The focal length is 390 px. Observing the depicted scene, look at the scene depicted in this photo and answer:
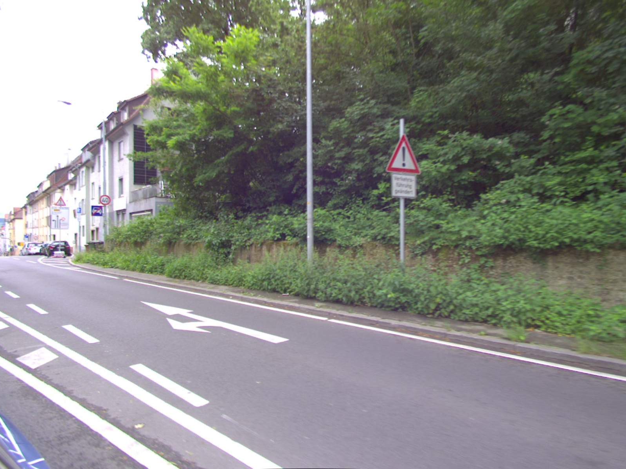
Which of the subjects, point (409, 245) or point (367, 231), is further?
point (367, 231)

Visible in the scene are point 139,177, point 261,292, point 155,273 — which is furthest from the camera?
point 139,177

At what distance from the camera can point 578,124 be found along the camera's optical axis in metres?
7.49

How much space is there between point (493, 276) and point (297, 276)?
4247mm

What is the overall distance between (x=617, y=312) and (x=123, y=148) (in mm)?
33675

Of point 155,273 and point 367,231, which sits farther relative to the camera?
point 155,273

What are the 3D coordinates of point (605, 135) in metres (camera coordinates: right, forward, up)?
(5.86, 7.80, 1.94)

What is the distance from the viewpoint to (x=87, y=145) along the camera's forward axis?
140 ft

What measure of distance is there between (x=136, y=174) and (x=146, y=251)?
15565mm

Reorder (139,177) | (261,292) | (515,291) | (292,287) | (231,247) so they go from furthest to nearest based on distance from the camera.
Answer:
(139,177)
(231,247)
(261,292)
(292,287)
(515,291)

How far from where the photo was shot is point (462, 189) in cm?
908

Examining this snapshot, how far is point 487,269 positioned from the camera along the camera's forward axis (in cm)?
712

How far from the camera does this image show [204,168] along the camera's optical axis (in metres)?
15.4

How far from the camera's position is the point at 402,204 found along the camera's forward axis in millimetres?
9942

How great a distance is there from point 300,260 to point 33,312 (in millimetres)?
5452

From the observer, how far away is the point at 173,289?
11.1 meters

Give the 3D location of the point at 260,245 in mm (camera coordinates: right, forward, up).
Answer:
(-1572, 11772, -330)

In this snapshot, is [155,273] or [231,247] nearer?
[231,247]

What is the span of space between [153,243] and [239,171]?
4834mm

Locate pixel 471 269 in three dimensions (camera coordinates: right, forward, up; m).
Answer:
(2.89, 7.11, -0.62)

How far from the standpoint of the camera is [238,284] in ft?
34.9

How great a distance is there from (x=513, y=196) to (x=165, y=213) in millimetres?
17774

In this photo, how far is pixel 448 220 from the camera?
8.50m
